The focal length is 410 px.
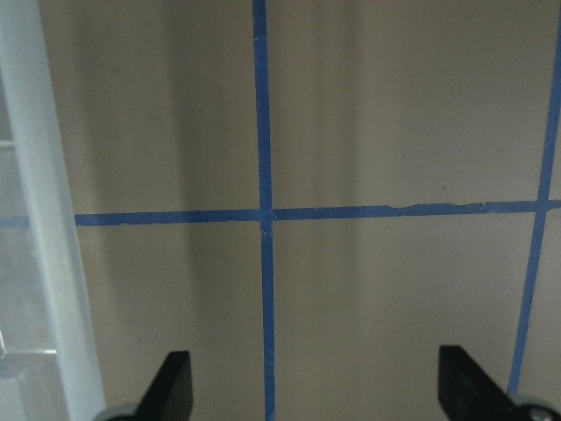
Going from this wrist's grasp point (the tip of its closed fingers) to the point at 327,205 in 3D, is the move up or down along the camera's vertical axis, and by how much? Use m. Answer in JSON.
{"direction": "up", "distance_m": 0.062}

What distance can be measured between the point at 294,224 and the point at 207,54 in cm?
14.9

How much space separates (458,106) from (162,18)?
236 millimetres

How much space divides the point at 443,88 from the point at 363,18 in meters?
0.083

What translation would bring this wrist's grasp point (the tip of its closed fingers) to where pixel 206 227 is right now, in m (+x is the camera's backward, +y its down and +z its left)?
(-0.178, -0.044, 0.077)

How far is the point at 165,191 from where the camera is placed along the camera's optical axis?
327mm

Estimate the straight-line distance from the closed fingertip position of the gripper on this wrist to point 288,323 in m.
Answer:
0.211

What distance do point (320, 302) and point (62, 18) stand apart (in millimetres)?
301

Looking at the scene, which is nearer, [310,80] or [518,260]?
[310,80]

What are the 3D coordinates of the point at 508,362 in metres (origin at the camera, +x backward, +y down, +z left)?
(-0.392, 0.151, -0.217)

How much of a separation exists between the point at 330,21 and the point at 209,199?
0.542 feet

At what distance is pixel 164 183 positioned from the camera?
32.6cm

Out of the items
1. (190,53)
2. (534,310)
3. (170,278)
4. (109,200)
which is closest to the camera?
(190,53)

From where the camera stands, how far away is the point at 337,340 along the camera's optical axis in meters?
0.374

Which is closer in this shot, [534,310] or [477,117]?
[477,117]

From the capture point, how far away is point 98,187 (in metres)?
0.323

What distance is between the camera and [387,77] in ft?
1.032

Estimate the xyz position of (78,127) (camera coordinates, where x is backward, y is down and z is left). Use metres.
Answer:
(-0.310, -0.061, 0.159)

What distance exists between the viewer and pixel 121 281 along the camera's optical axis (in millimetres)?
345

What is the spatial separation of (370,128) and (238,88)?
0.108 m

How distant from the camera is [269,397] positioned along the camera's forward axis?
385 mm

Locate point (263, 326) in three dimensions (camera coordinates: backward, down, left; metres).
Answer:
(-0.365, 0.107, 0.020)

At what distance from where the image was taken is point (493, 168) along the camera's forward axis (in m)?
0.339

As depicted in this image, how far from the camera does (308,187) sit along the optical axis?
33.4 centimetres

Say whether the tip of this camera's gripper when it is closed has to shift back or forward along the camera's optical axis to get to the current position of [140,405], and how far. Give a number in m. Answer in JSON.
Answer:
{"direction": "back", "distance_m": 0.048}

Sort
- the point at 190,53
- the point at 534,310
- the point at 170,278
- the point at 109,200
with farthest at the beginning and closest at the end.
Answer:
1. the point at 534,310
2. the point at 170,278
3. the point at 109,200
4. the point at 190,53
